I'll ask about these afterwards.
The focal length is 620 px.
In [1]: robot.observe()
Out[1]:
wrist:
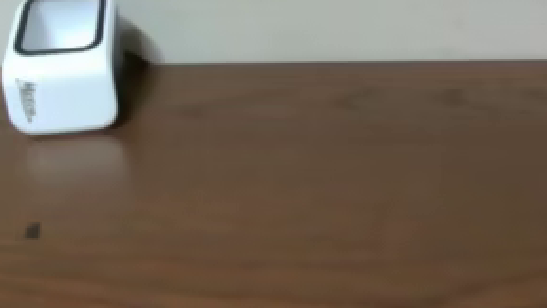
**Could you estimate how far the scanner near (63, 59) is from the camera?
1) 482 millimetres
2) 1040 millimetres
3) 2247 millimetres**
1

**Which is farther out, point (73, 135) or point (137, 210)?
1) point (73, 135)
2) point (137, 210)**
1

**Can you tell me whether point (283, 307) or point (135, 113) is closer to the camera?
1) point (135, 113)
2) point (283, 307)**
2

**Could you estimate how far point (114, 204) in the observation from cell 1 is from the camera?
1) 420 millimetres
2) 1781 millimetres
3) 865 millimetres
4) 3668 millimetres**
1

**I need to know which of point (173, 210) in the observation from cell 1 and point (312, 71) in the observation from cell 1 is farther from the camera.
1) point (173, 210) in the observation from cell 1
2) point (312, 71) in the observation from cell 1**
2

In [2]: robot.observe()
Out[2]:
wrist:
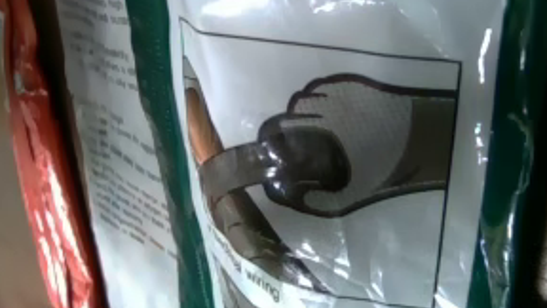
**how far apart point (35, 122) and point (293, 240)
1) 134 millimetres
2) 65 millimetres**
1

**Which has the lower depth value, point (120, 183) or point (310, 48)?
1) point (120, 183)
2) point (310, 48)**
2

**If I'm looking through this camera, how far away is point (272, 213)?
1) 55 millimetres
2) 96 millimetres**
2

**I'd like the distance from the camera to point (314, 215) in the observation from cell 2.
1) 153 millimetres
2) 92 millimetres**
2

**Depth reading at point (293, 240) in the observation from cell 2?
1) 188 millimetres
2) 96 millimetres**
2

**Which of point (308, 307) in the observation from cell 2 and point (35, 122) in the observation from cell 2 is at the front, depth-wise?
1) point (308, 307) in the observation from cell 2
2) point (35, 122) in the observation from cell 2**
1

